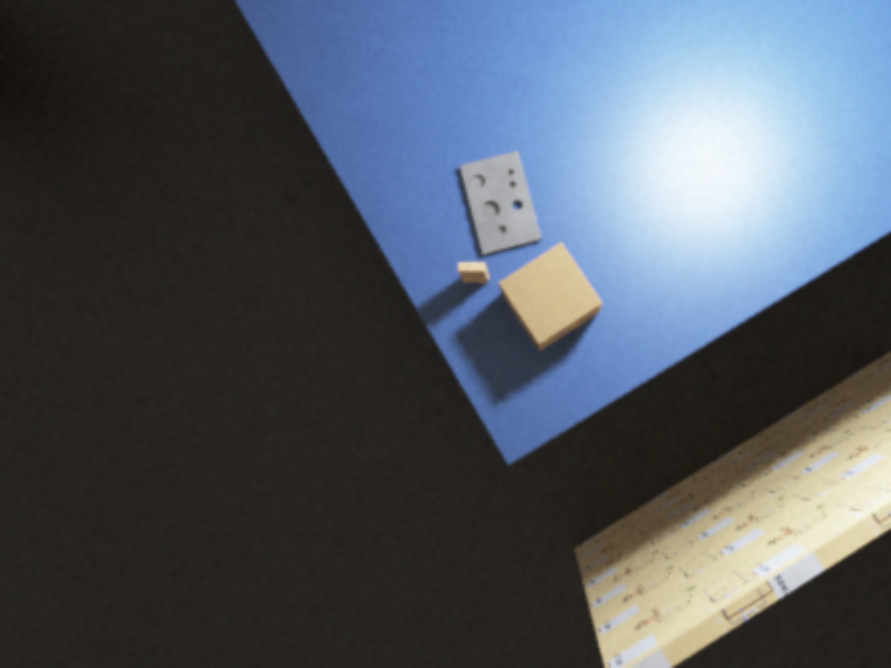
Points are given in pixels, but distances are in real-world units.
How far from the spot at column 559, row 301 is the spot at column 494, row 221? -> Approx. 0.153 metres.
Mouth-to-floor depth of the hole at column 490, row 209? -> Approx. 0.007 metres.
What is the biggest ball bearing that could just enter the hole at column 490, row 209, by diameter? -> Approx. 0.023 metres.
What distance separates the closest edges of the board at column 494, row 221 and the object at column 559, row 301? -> Approx. 0.029 metres.
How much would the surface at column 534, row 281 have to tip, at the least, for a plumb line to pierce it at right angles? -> Approx. 0°.
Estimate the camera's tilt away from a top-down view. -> Approx. 10°.
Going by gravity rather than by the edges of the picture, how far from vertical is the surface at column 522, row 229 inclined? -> Approx. 90°.
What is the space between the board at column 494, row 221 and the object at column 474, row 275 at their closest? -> Approx. 0.024 metres.
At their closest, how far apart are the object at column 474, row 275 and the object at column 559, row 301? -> Approx. 0.021 metres.
